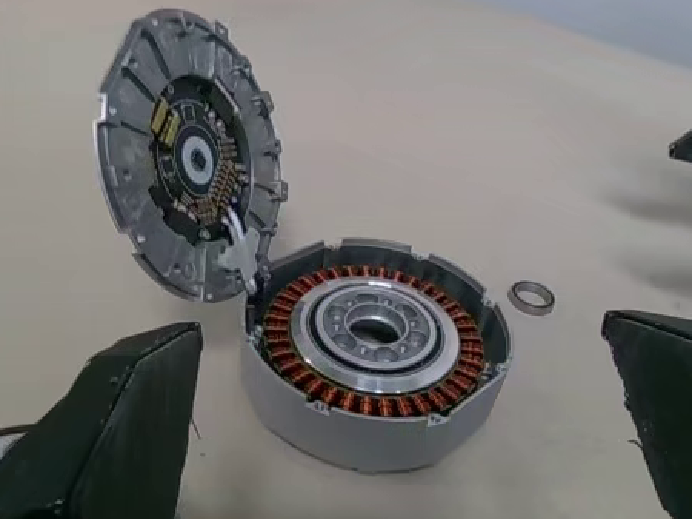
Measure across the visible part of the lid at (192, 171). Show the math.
True size ≈ 8.5 cm
Edges: (167, 10), (212, 301)
Size in pixels = sqrt((212 - 167)^2 + (301 - 10)^2) = 294 px
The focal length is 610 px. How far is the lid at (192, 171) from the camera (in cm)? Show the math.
Depth = focal length * true size / size in pixels = 610 * 8.5 / 294 = 17.6 cm
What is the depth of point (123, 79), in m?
0.15
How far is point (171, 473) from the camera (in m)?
0.09
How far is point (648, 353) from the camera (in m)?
0.09
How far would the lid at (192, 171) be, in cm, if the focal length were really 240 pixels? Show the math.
Depth = focal length * true size / size in pixels = 240 * 8.5 / 294 = 6.9 cm
